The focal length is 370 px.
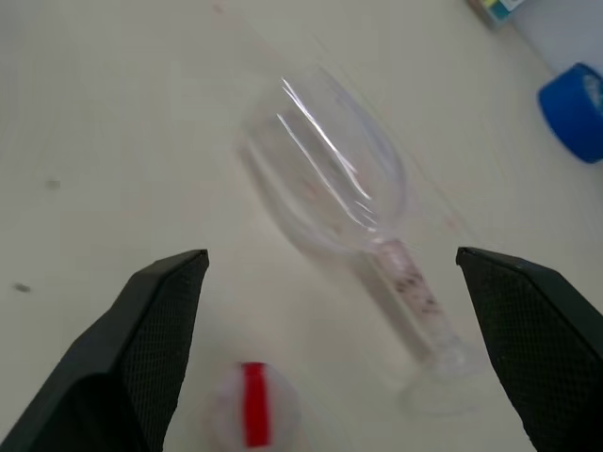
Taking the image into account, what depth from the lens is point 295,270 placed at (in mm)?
204

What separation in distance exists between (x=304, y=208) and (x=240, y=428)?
0.403 ft

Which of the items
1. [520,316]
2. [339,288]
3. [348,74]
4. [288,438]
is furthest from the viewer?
[348,74]

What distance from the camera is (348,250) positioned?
22.4 centimetres

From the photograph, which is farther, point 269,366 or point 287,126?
point 287,126

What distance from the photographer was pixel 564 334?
63mm

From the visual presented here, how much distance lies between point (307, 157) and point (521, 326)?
184 mm

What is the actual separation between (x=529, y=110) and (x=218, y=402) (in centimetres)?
50.1

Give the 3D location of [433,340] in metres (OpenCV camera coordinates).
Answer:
(0.083, 0.068, 0.222)

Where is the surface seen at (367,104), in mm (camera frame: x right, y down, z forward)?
(58, -100, 298)

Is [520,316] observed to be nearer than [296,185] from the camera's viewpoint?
Yes

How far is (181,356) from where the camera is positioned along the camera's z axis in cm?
7.9

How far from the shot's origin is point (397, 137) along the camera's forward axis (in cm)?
29.8

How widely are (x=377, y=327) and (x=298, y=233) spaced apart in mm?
70

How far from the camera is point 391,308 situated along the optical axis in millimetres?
220

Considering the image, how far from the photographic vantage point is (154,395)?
0.066 meters

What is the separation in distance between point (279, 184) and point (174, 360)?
160 mm

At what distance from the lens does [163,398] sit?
6.9 centimetres

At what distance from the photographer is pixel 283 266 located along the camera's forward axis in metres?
0.202

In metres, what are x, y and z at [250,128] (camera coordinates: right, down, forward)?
(-0.029, -0.062, 0.232)

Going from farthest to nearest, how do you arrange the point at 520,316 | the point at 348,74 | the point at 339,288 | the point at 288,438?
the point at 348,74 > the point at 339,288 > the point at 288,438 > the point at 520,316

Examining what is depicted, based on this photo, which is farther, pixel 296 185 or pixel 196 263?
pixel 296 185

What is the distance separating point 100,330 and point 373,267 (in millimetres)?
183
